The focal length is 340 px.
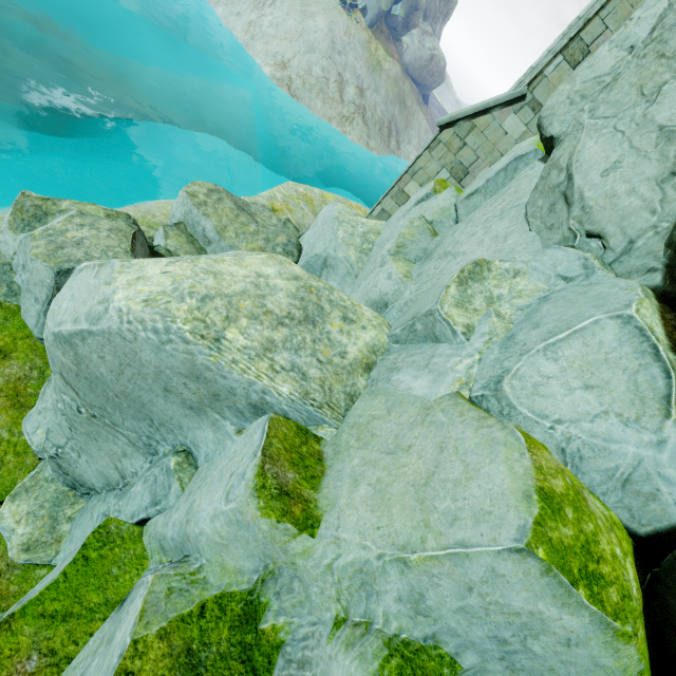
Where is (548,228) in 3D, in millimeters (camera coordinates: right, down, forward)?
(2454, -1273, 3936)

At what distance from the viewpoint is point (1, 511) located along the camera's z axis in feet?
16.2

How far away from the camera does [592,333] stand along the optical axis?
7.53 ft

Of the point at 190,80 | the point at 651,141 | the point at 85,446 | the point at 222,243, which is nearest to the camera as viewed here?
the point at 651,141

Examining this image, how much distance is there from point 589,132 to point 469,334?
280 centimetres

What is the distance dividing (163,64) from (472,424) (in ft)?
107

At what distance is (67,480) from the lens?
5117 millimetres

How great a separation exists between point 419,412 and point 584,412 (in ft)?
3.47

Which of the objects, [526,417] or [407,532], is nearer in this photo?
[407,532]

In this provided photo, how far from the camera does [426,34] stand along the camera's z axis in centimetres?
3734

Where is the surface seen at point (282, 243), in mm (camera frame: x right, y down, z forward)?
(-1559, -2657, 9500)

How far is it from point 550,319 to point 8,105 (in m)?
25.5

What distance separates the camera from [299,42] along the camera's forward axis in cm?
2889

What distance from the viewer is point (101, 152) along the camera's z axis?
52.0ft

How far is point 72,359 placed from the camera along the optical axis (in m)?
3.05

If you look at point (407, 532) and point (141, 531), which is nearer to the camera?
point (407, 532)

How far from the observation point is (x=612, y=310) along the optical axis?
2.30 meters

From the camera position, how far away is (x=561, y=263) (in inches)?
129

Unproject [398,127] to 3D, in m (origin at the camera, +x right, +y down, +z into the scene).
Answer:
(6.83, -23.71, 38.03)

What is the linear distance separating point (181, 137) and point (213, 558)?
22.3m

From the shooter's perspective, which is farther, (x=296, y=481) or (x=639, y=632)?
(x=296, y=481)

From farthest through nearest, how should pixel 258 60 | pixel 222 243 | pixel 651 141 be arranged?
pixel 258 60, pixel 222 243, pixel 651 141

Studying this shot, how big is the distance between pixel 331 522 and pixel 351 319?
2055mm
